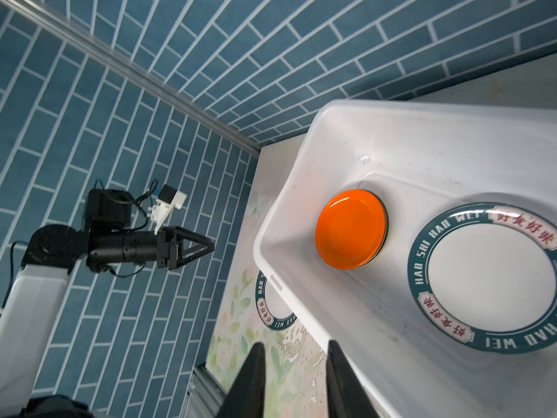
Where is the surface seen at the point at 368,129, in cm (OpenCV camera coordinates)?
(16.7, -13.6, 42.9)

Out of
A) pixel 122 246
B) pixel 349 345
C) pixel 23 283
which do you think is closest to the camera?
pixel 349 345

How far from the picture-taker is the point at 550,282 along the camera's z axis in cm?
25.8

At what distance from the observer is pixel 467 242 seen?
1.083 ft

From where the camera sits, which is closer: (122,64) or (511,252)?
(511,252)

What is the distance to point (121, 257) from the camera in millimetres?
420

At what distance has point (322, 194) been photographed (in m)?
0.48

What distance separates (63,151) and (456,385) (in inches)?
33.58

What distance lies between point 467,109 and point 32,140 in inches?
31.31

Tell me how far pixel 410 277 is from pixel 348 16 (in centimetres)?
40.0

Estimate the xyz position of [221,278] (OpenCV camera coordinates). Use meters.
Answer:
(-0.193, 0.229, 0.823)

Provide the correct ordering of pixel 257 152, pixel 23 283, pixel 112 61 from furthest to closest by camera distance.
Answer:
pixel 257 152 → pixel 112 61 → pixel 23 283

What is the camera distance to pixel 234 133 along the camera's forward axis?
2.756ft

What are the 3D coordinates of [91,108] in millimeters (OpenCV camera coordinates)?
(-452, -228, 609)

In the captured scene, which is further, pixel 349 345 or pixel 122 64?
pixel 122 64

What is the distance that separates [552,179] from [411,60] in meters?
0.28

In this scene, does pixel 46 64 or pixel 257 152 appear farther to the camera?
pixel 257 152

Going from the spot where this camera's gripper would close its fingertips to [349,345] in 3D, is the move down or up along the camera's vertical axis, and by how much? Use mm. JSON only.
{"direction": "down", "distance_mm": 108}

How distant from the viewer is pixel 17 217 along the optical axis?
52.7cm

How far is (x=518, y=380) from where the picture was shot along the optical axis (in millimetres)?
253

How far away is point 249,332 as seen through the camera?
2.041ft

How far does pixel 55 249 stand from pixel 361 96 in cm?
61.4

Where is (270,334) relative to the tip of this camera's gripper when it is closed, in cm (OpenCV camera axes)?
(-2.2, 23.4, 47.2)

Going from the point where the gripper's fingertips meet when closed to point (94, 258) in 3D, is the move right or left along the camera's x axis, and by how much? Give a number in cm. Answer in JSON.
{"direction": "left", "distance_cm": 30.9}

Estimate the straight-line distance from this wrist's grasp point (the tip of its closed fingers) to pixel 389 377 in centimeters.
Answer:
24.6

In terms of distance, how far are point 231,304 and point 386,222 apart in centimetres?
52.4

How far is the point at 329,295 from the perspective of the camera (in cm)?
40.1
